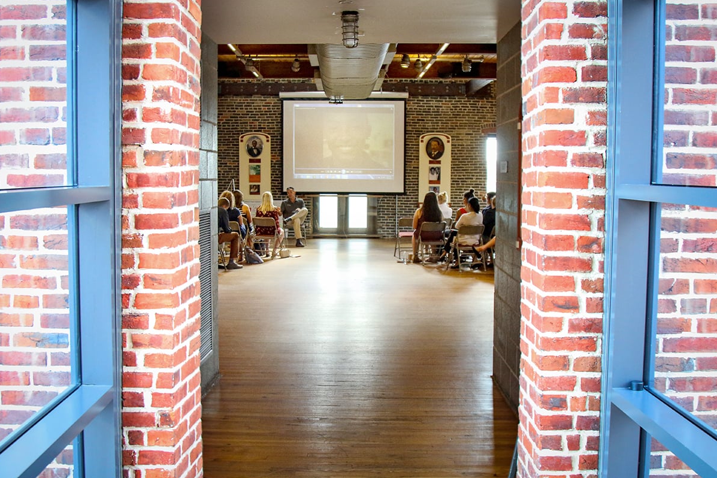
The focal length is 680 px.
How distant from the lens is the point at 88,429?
2.43 metres

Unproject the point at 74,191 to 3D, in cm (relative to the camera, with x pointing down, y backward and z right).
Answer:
(-15, -211, -88)

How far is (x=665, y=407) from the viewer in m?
2.23

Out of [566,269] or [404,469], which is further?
[404,469]

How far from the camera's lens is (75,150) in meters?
2.34

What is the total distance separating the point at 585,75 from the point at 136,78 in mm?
1620

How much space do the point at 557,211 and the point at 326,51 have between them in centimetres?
422

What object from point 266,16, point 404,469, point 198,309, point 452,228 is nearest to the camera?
point 198,309

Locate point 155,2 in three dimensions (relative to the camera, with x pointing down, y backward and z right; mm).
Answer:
(-849, -2432, -729)

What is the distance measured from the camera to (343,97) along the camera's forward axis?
10.2m

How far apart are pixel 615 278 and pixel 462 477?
5.29ft

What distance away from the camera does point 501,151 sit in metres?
5.03

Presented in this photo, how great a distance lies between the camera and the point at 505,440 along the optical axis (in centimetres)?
398

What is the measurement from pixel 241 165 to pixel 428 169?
4.33 m

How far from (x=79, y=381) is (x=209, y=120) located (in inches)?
114

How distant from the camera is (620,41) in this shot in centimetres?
229

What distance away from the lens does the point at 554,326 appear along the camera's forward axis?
98.2 inches

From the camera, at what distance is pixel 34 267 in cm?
228

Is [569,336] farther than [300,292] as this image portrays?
No

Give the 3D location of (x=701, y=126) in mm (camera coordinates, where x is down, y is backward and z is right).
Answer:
(-375, -2251, 1138)

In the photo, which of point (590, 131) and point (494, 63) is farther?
point (494, 63)

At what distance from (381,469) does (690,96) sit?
7.72 ft

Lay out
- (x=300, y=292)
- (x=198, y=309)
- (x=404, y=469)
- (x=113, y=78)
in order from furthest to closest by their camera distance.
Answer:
1. (x=300, y=292)
2. (x=404, y=469)
3. (x=198, y=309)
4. (x=113, y=78)
